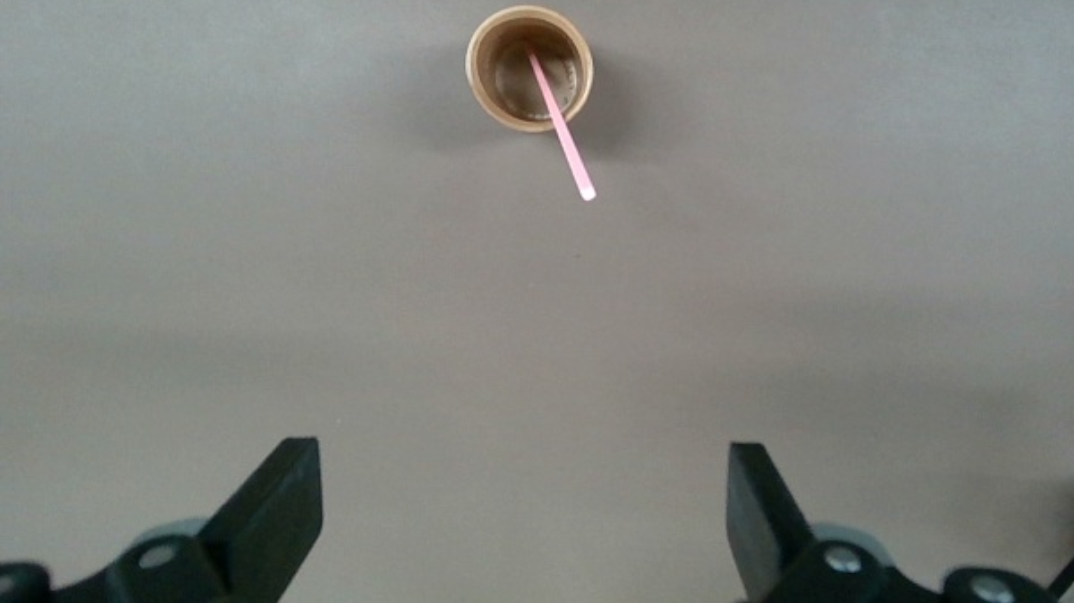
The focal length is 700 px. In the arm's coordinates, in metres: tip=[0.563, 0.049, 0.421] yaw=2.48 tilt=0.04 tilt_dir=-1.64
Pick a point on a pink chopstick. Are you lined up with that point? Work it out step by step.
Pink chopstick: pixel (579, 169)
Going straight down, the gripper lands at: (570, 235)
Error right in the picture ≈ 0.010 m
Error up in the picture ≈ 0.061 m
Picture right, in the arm's axes = (cos(yaw), sin(yaw)) = (cos(2.48), sin(2.48)) = (-0.789, 0.614)
Picture up, in the arm's axes = (-sin(yaw), cos(yaw)) = (-0.614, -0.789)
Move = error right · picture right + error up · picture up = 0.010 · (-0.789, 0.614) + 0.061 · (-0.614, -0.789) = (-0.045, -0.042) m
Goal = tip + move = (0.563, 0.049) + (-0.045, -0.042) = (0.518, 0.007) m
Length of the move = √((-0.045)² + (-0.042)²) = 0.062 m
Lined up (within 0.02 m)? 0.062 ≥ 0.02, so no
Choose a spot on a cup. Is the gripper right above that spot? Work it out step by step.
Cup: pixel (530, 29)
Going straight down, the gripper lands at: (570, 235)
Error right in the picture ≈ -0.024 m
Error up in the picture ≈ 0.158 m
Picture right, in the arm's axes = (cos(yaw), sin(yaw)) = (cos(2.48), sin(2.48)) = (-0.789, 0.614)
Picture up, in the arm's axes = (-sin(yaw), cos(yaw)) = (-0.614, -0.789)
Move = error right · picture right + error up · picture up = -0.024 · (-0.789, 0.614) + 0.158 · (-0.614, -0.789) = (-0.078, -0.139) m
Goal = tip + move = (0.563, 0.049) + (-0.078, -0.139) = (0.485, -0.090) m
Length of the move = √((-0.078)² + (-0.139)²) = 0.159 m
Lined up (within 0.02 m)? 0.159 ≥ 0.02, so no
